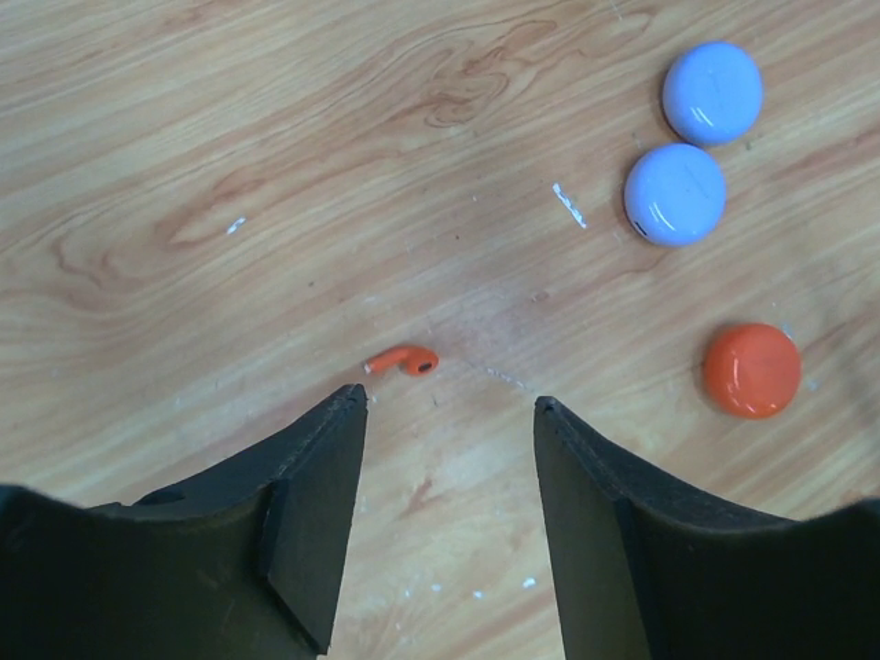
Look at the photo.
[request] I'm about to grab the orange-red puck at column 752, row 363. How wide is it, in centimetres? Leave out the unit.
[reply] 4.8
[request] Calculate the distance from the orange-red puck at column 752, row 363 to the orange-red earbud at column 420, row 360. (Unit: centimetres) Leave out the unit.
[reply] 16.4
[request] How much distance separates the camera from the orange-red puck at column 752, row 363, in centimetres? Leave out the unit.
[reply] 26.3
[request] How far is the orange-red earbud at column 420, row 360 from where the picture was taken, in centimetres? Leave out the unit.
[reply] 24.6
